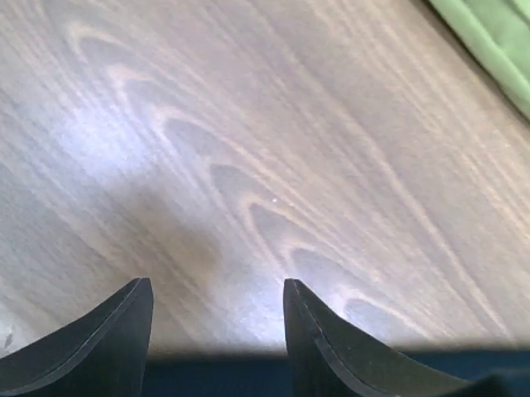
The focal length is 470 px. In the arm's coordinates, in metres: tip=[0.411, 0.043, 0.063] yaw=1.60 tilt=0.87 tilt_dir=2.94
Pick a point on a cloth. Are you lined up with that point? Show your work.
Cloth: at (527, 4)
Going straight down, the gripper lands at: (191, 274)
Offset right in the image ≈ 0.136 m
Offset up in the image ≈ 0.111 m
Image right, in the arm's axes = (cos(yaw), sin(yaw)) = (cos(1.60), sin(1.60)) = (-0.029, 1.000)
Image up, in the arm's axes = (-sin(yaw), cos(yaw)) = (-1.000, -0.029)
Move = offset right * image right + offset up * image up = 0.136 * (-0.029, 1.000) + 0.111 * (-1.000, -0.029) = (-0.115, 0.133) m
Goal = tip + move = (0.411, 0.043) + (-0.115, 0.133) = (0.296, 0.176) m
Distance to move = sqrt((-0.115)^2 + 0.133^2) = 0.176 m
Lined up (within 0.02 m)? 0.176 >= 0.02, so no
